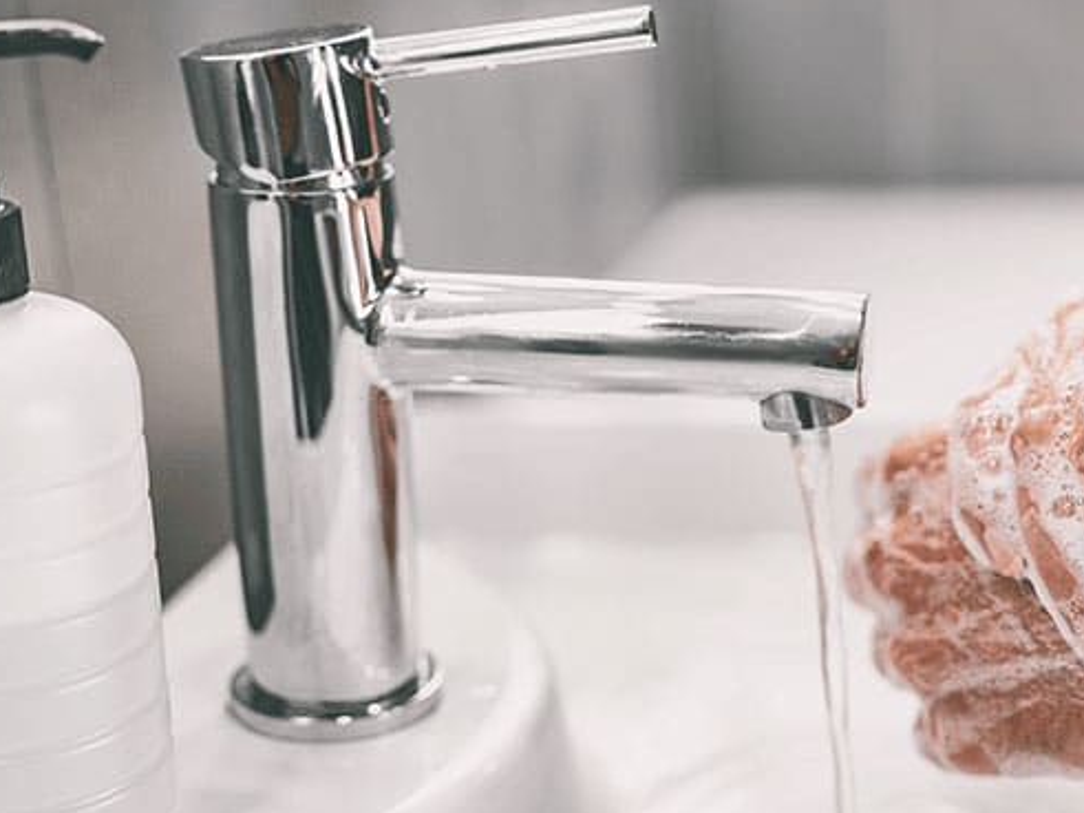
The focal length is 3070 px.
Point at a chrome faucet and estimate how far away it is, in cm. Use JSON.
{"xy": [413, 339], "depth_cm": 75.2}
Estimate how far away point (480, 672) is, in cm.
81.8
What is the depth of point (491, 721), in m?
0.79
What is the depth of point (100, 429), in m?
0.69
